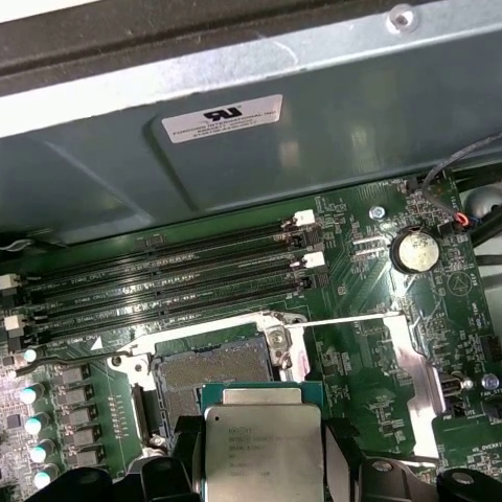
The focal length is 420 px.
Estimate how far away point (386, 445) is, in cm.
20.4
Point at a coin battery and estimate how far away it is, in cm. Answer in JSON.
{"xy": [411, 252], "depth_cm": 20.5}
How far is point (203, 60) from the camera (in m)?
0.067
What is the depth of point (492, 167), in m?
0.228
